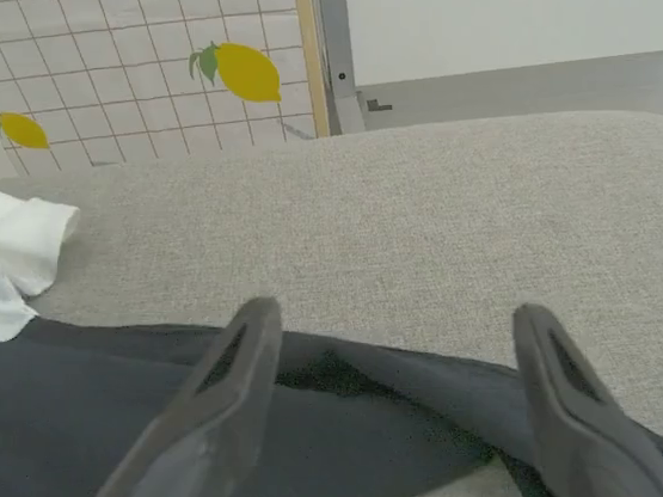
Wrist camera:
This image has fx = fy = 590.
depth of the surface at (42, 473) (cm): 20.0
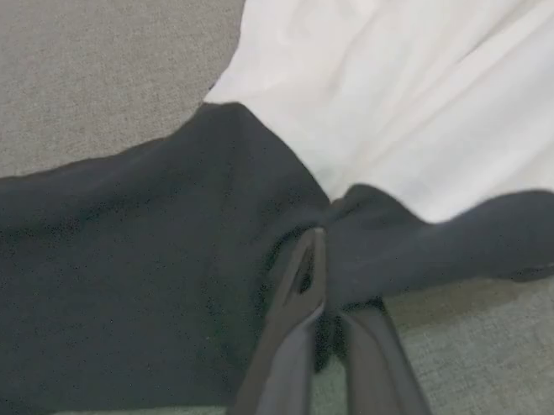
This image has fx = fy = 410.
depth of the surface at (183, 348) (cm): 12.9
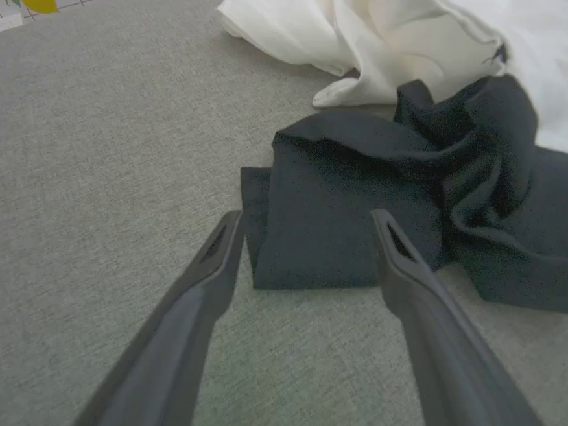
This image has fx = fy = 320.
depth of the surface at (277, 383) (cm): 13.0
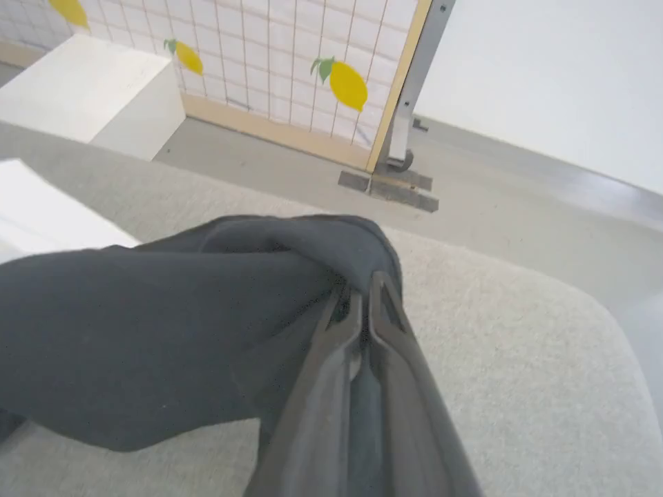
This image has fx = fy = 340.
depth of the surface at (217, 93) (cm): 74.3
